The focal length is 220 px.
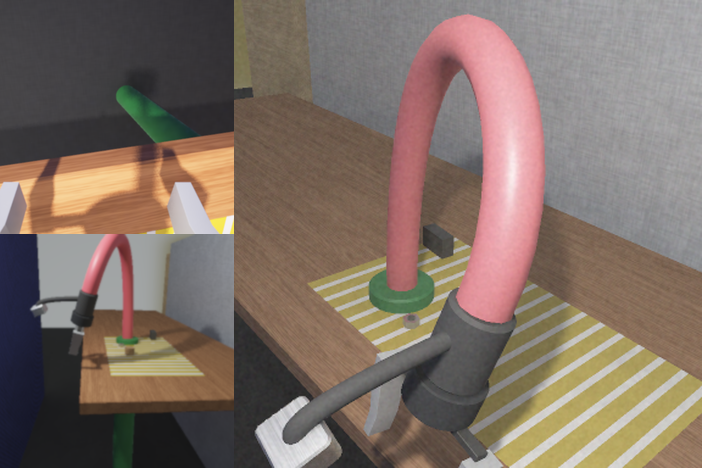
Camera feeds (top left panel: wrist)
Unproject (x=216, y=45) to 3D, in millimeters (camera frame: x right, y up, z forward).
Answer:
(426, 309, 1011)

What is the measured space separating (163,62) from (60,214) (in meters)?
0.88

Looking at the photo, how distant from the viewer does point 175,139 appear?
535 millimetres

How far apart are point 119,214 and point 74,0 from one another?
2.595 ft

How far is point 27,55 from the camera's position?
0.81 meters

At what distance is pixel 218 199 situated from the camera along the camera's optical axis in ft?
0.76

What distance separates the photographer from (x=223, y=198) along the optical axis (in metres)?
0.23

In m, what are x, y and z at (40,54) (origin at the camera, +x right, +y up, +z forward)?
(-0.290, 0.237, 0.822)

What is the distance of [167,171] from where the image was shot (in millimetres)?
200

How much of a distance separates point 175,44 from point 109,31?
0.29 m

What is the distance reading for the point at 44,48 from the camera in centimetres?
81.7

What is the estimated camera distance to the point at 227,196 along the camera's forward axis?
0.767 feet

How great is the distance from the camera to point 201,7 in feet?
3.06

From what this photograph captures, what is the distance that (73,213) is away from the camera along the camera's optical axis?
0.624 ft

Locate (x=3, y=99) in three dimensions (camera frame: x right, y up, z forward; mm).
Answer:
(-451, 69, 841)
